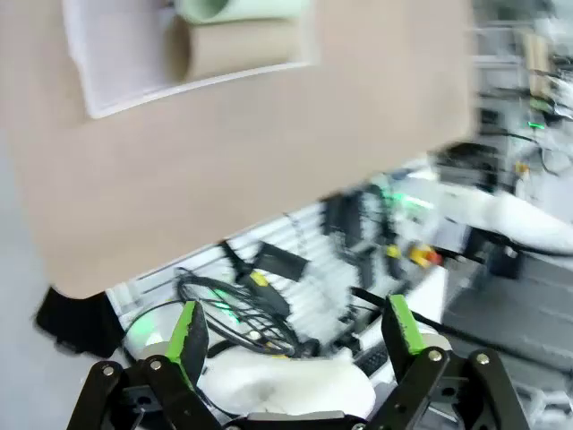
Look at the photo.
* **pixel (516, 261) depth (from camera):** 2.8 m
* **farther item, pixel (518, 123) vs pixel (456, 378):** pixel (518, 123)
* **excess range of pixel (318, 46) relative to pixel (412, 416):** 0.4 m
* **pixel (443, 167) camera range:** 2.4 m
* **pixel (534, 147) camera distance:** 2.0 m
